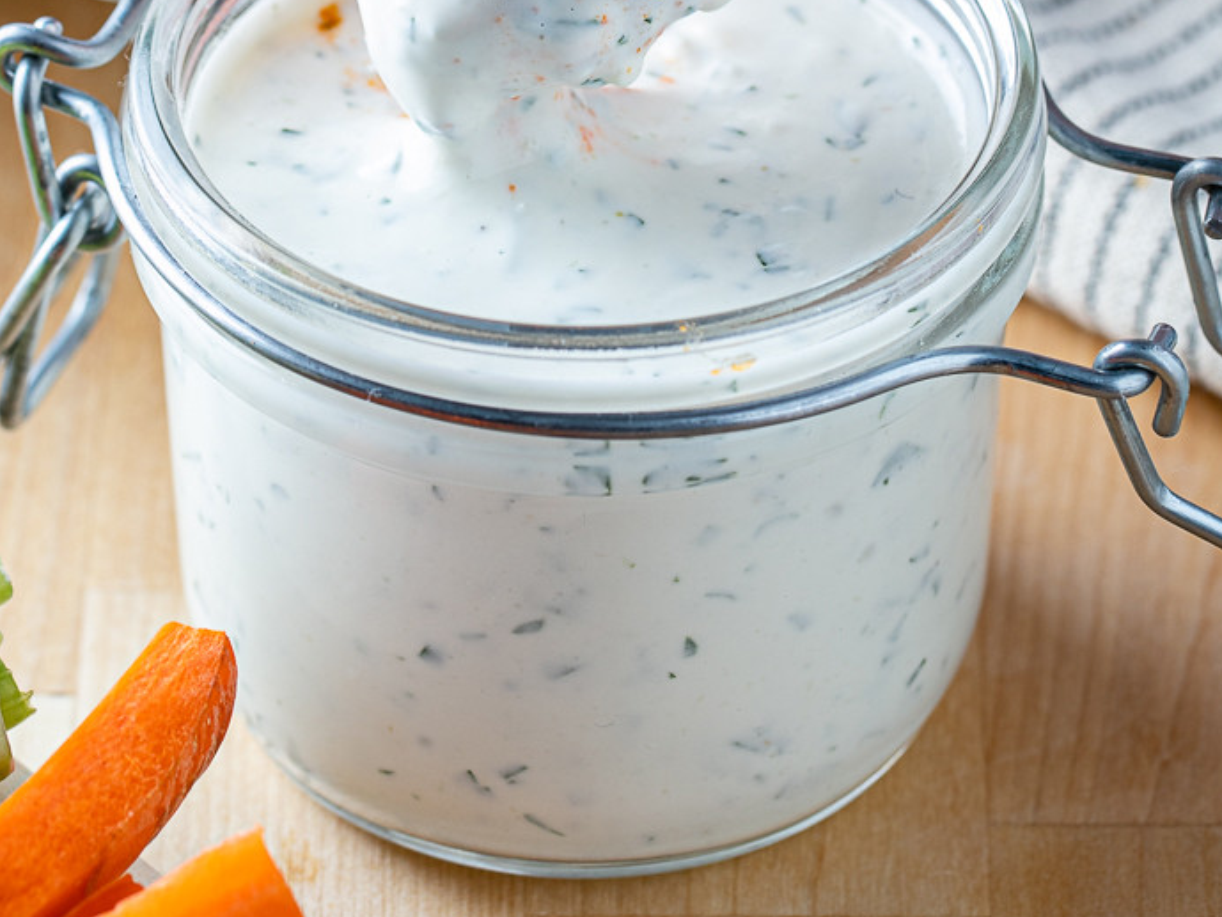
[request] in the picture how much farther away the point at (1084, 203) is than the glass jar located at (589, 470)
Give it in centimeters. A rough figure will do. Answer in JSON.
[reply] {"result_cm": 9}
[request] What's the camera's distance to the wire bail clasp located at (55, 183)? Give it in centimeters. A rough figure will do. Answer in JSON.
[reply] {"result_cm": 39}
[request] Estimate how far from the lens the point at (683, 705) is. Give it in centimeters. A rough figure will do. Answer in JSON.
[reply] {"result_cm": 37}
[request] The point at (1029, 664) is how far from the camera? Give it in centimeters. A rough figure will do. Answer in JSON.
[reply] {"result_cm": 41}
